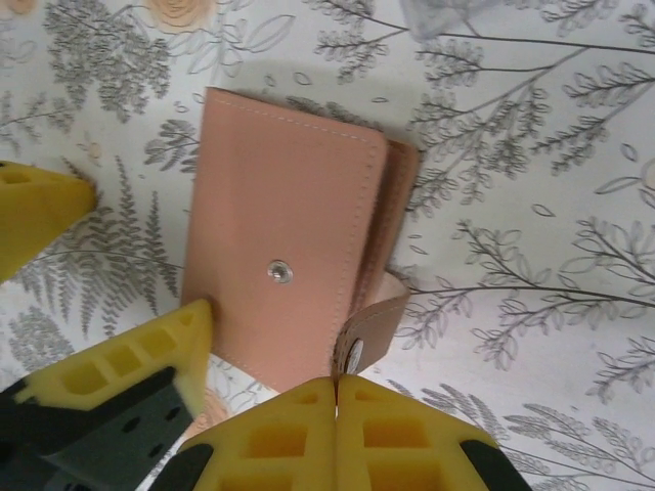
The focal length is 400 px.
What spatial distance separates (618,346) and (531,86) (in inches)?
2.94

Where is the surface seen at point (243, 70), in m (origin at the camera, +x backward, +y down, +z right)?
(-0.146, -0.064, -0.032)

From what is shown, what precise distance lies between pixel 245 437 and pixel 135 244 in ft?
0.50

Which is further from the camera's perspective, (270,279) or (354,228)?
(270,279)

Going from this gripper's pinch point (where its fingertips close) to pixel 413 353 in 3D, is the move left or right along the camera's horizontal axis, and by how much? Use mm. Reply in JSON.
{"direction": "right", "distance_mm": 27}

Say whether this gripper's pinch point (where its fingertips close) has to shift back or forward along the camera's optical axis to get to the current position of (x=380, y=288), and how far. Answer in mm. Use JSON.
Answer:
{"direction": "forward", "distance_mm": 44}

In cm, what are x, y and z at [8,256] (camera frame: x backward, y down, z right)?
(-18.5, 0.5, -15.0)

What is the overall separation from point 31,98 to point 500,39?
0.746ft

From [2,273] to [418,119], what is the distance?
20.0 cm

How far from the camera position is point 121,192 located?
189 millimetres

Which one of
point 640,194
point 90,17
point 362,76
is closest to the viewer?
point 640,194

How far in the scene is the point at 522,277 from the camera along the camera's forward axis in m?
0.12

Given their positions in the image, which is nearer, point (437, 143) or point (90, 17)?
point (437, 143)

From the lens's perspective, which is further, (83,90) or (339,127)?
(83,90)

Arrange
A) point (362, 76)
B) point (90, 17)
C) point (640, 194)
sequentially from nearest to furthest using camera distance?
point (640, 194), point (362, 76), point (90, 17)

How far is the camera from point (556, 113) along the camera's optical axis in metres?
0.10

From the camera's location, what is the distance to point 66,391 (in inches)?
4.33

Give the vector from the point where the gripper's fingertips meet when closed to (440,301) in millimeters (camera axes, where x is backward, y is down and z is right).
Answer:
(-36, -18, 34)

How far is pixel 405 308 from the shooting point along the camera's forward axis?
0.13m

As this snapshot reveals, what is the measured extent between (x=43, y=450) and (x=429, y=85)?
14.2 centimetres

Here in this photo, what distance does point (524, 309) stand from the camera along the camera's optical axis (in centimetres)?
11.8

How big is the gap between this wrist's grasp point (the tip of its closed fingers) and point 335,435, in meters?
0.03

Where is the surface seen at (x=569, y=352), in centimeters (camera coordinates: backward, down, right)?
(-11.4, 3.1, 6.9)

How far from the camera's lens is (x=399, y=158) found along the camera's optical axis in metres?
0.12

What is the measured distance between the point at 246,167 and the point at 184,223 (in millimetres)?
56

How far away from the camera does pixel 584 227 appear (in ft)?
0.35

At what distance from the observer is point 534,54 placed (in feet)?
0.34
